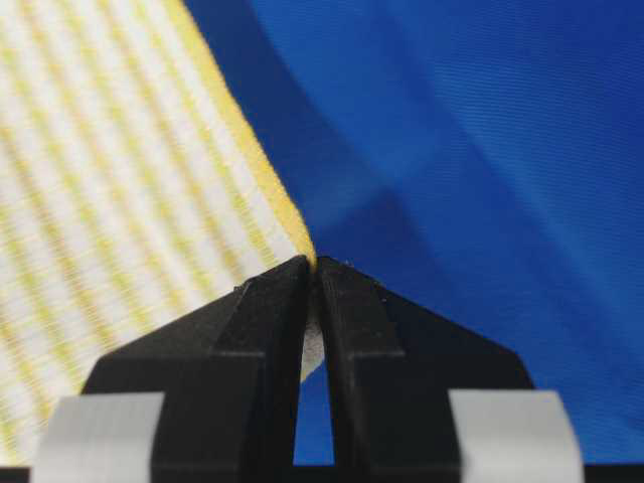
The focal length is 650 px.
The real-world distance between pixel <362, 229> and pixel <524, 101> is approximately 8 cm.
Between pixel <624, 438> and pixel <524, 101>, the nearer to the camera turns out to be pixel <624, 438>.
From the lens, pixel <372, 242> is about 22 cm away.
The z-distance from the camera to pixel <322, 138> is 24 cm.
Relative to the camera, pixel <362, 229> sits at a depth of 22 cm.
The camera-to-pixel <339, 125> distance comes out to 24 cm.
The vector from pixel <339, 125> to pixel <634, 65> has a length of 11 cm.
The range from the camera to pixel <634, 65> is 23 cm.
